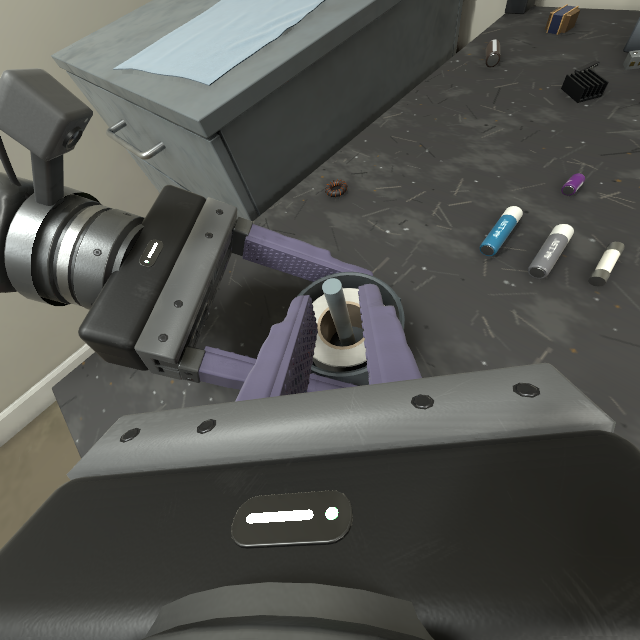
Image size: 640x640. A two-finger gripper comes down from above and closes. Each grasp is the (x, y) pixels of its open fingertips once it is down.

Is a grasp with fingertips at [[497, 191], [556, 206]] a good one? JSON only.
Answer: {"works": false, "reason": "misses"}

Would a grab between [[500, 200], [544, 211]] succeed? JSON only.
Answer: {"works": false, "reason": "misses"}

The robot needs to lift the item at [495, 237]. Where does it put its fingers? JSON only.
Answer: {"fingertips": [[479, 226], [522, 241]]}

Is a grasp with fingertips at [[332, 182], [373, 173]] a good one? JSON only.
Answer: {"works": false, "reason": "slips"}

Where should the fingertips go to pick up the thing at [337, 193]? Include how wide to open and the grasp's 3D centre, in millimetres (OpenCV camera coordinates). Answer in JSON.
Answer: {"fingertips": [[316, 195], [357, 185]], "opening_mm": 46, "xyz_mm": [19, -143, 338]}

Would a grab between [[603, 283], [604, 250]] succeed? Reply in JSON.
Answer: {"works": false, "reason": "too_narrow"}

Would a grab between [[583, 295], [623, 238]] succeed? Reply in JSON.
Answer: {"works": true}

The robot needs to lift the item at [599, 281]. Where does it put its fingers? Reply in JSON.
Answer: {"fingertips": [[579, 257], [630, 274]]}

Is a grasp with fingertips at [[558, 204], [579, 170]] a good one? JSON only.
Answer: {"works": true}

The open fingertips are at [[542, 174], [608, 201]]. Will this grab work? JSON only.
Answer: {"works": true}

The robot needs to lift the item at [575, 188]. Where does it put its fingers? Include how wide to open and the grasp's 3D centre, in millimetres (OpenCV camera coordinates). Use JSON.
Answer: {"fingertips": [[552, 181], [593, 194]], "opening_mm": 34, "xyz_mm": [224, -118, 272]}

